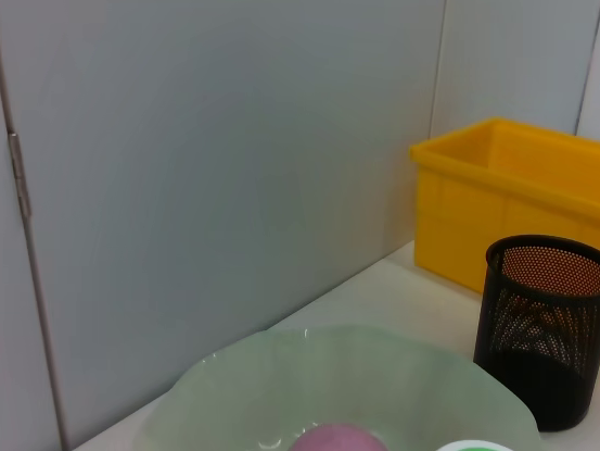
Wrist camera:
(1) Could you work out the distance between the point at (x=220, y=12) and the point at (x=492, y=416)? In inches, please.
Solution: 11.3 inches
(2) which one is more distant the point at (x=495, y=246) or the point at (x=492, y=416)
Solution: the point at (x=495, y=246)
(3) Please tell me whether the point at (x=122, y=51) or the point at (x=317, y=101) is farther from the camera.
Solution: the point at (x=317, y=101)
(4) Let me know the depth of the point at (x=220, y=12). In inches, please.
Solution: 16.0 inches
